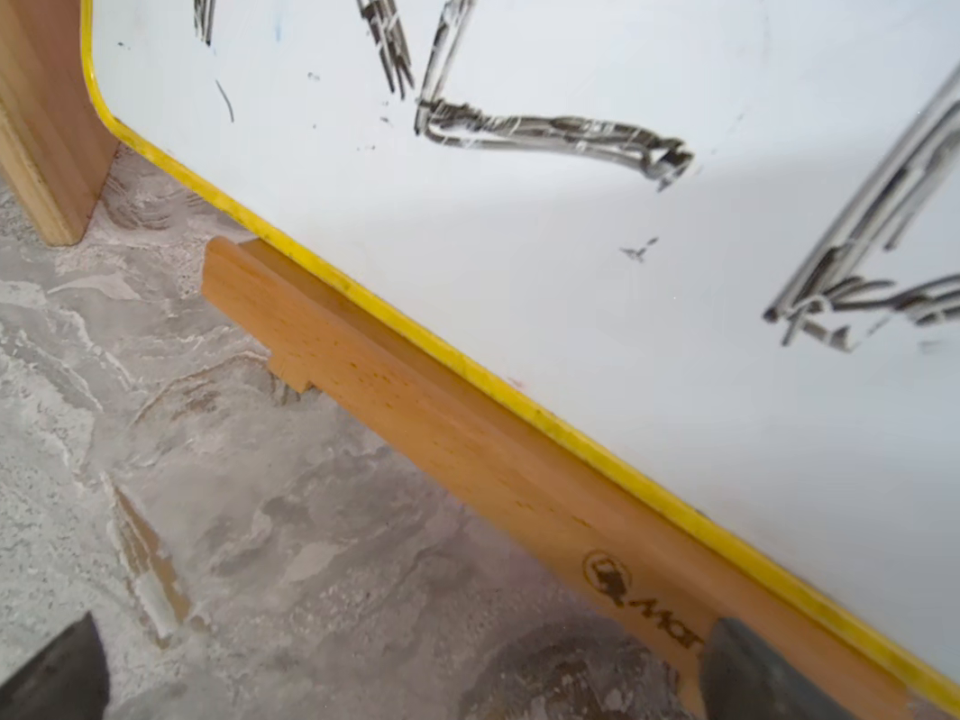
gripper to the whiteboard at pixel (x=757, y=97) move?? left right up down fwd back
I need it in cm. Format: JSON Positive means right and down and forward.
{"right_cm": 6.5, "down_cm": -7.1, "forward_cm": 5.3}

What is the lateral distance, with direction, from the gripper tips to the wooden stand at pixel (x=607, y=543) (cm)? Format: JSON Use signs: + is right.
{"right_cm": 4.4}

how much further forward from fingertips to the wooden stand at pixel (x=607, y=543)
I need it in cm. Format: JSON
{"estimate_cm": 3.2}

